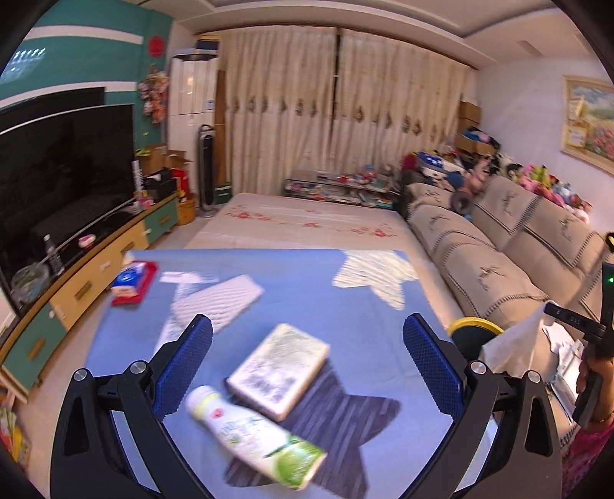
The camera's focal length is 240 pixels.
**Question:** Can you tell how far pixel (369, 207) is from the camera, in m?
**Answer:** about 2.44 metres

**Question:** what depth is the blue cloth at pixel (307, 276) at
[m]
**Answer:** about 0.45 metres

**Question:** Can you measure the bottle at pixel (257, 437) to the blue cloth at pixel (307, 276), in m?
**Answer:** about 0.32 metres

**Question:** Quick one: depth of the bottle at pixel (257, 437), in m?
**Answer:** about 0.16 metres

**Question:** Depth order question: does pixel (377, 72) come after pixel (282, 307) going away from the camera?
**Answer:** yes

